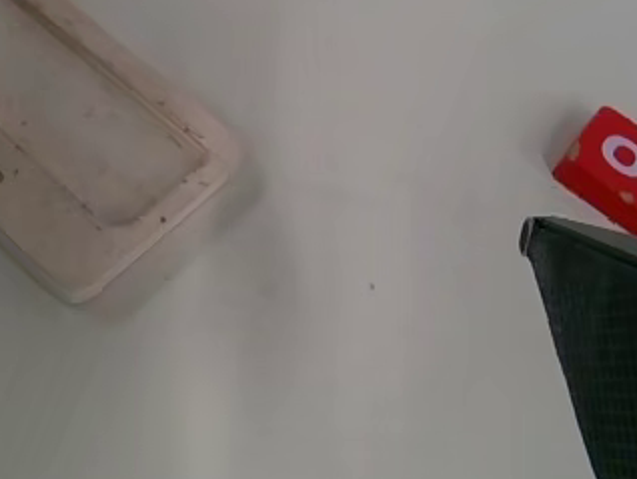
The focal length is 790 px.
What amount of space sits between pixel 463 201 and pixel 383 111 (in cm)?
3.4

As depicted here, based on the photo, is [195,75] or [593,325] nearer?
[593,325]

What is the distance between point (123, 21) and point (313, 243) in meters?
0.086

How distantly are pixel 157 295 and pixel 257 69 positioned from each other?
3.05 inches

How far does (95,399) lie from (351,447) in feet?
0.176

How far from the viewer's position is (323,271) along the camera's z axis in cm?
19.1

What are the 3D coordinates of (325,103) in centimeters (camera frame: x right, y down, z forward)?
(0.2, -3.8, 22.0)

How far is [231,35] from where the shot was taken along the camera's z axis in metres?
0.225

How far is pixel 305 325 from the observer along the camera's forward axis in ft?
0.596

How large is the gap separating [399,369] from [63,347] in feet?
0.241

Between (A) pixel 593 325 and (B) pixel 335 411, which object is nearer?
(A) pixel 593 325

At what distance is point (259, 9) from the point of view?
23.5 cm

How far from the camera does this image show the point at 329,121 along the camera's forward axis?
217 mm

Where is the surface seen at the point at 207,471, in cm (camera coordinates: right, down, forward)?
(-2.2, 4.6, 15.7)

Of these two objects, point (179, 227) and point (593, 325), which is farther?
point (179, 227)

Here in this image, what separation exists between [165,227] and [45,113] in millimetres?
45

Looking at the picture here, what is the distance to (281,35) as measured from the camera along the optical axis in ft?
0.757

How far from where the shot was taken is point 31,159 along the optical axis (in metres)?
0.187

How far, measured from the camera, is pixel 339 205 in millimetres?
202

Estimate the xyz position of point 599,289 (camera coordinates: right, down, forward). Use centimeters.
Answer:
(3.0, 0.5, 9.1)

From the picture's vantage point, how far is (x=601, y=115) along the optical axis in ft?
0.783
